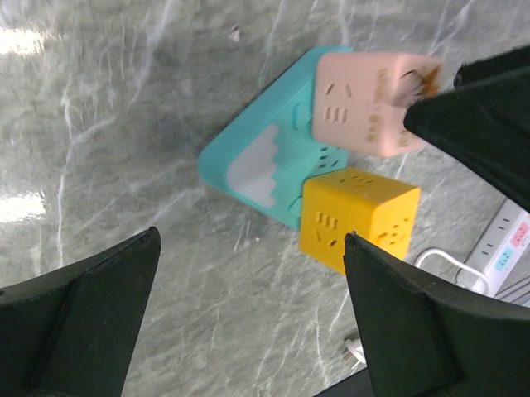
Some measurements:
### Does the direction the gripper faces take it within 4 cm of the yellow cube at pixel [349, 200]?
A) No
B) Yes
A

